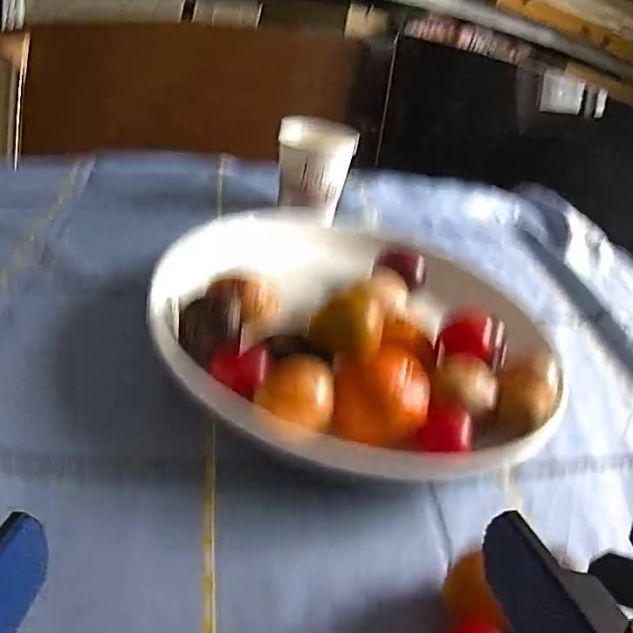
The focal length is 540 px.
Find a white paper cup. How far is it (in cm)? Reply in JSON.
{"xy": [316, 161], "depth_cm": 44.8}
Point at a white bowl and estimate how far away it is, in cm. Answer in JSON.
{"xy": [185, 367], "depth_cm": 25.7}
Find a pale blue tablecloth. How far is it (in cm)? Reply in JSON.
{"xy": [63, 406], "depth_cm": 27.1}
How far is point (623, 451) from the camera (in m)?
0.296
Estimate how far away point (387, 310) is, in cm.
32.7
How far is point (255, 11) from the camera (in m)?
1.137
